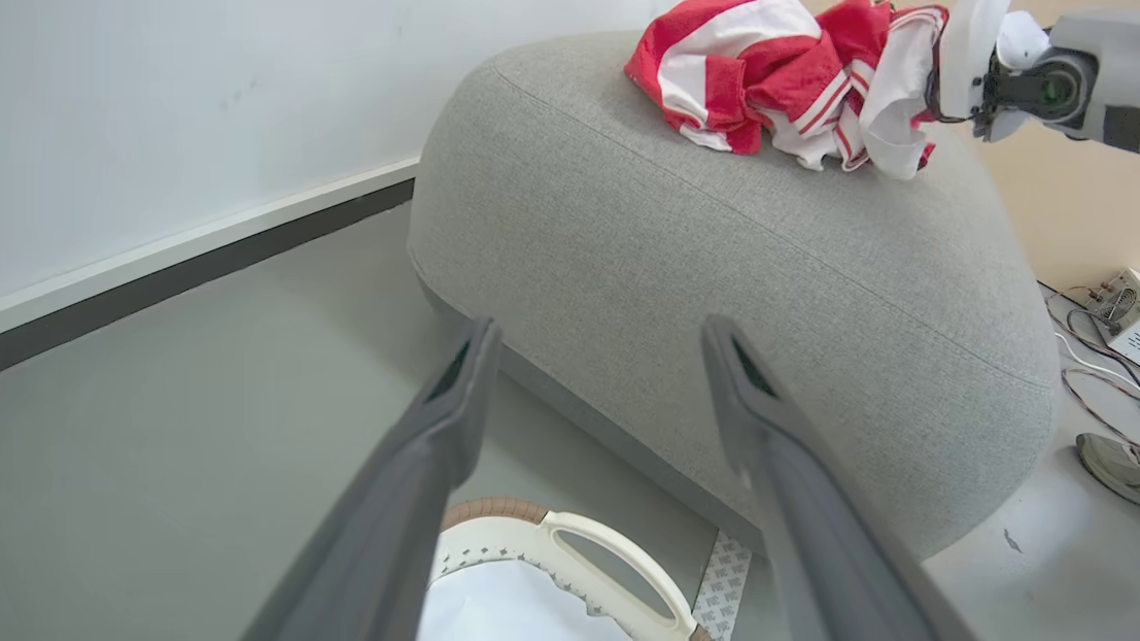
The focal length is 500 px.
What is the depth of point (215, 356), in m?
0.49
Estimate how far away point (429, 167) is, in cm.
45.2
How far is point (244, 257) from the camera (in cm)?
57.2
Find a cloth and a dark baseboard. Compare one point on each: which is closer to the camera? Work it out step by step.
Cloth: at (745, 65), depth ~ 35.1 cm
Dark baseboard: at (254, 247), depth ~ 57.8 cm
Compare the depths: 35.1 < 57.8
Answer: cloth
